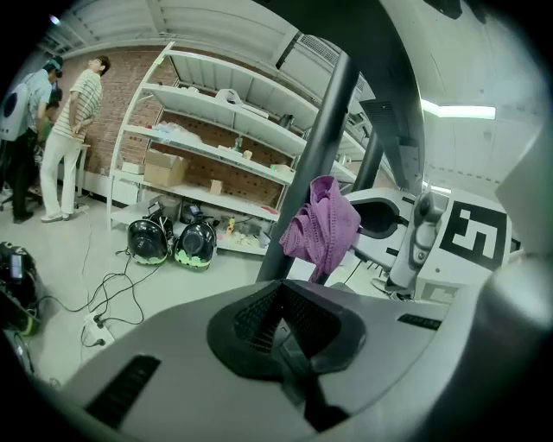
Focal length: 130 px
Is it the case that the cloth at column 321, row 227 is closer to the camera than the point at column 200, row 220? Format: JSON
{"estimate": true}
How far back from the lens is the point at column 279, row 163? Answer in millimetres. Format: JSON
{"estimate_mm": 1857}
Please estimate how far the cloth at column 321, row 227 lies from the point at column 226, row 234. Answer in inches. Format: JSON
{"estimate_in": 58.4}
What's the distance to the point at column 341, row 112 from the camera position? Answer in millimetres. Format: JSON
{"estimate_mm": 155}
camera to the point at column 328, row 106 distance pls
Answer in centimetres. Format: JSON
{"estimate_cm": 15.6}
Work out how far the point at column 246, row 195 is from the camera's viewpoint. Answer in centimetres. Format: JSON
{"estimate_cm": 184.2}
